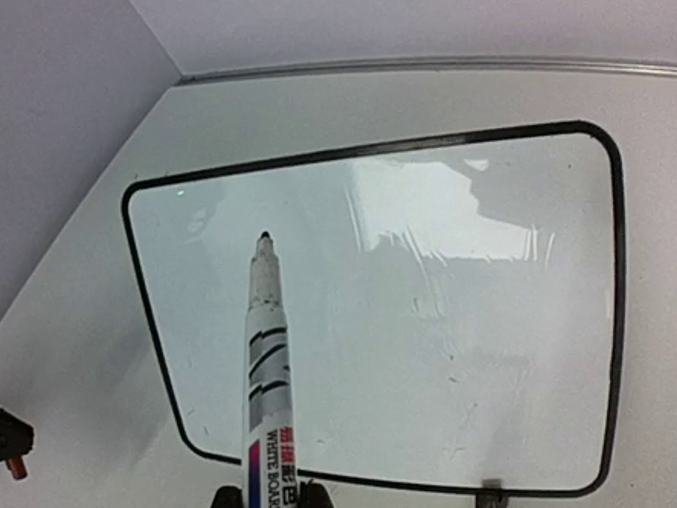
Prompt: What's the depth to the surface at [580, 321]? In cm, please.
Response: approximately 24.5 centimetres

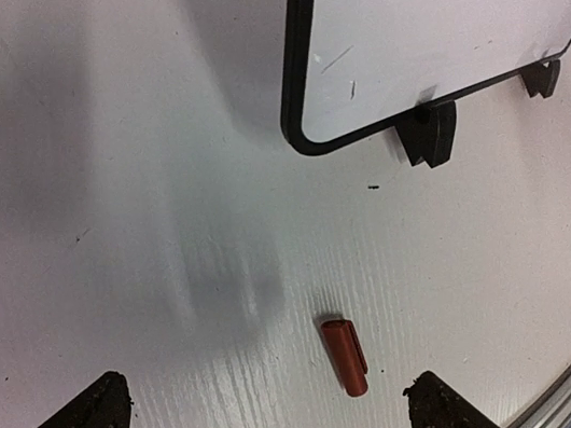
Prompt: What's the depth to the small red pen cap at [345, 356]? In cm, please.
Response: approximately 16.0 centimetres

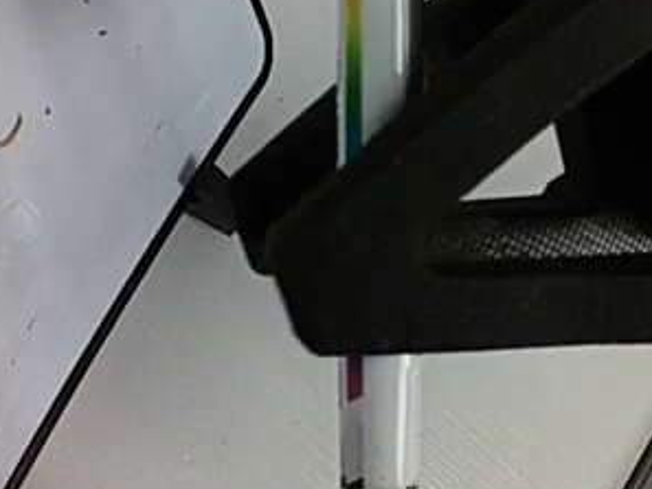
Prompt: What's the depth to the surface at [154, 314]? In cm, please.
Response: approximately 29.7 centimetres

